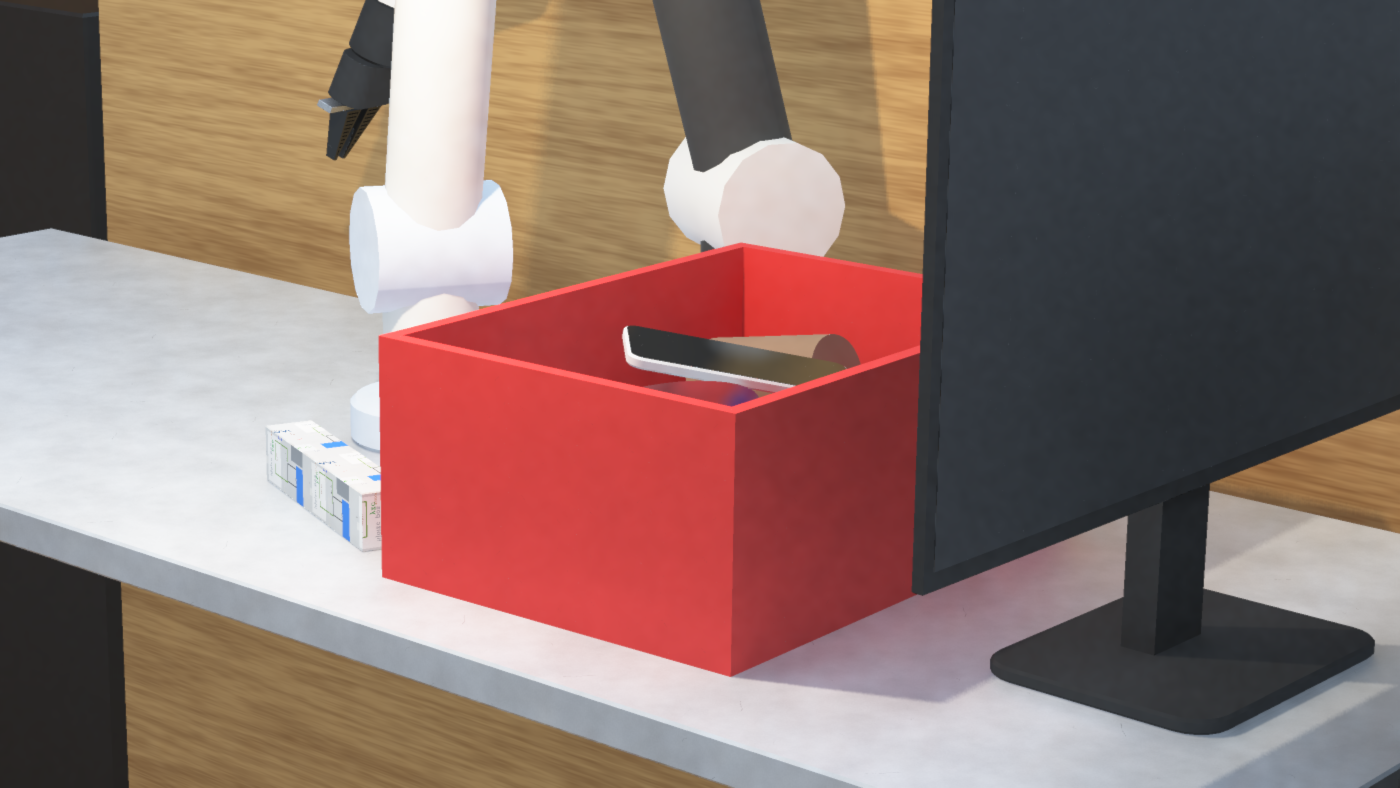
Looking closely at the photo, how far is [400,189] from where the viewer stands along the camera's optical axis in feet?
7.362

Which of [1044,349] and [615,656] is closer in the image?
[1044,349]

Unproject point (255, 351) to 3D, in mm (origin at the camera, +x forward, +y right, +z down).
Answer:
(2600, -394, -38)

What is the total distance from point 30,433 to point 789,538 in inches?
30.16

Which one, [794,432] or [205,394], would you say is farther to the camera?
[205,394]

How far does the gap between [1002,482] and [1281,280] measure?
0.307 m

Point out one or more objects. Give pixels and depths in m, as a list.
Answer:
- monitor [1151,314]: 1.747 m
- box [327,480]: 2.099 m

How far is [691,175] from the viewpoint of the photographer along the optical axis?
235.3 cm

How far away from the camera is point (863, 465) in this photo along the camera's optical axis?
1.902 metres

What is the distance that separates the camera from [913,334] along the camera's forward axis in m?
2.164

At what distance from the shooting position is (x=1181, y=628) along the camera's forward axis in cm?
186.3

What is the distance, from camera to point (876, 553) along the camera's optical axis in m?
1.932

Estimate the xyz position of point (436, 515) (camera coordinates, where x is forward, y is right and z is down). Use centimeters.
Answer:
(195.6, -17.6, 8.1)

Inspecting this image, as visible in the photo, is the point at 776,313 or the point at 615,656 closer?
the point at 615,656

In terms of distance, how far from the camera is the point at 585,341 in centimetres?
211.4

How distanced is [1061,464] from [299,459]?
0.672 m

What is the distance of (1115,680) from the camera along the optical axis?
5.901ft

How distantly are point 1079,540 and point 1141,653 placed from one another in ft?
0.863
